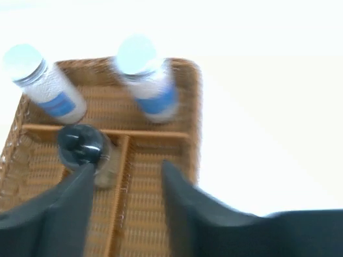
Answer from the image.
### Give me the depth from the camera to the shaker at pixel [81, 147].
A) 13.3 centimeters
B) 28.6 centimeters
B) 28.6 centimeters

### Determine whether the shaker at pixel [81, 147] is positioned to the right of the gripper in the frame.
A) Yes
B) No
B) No

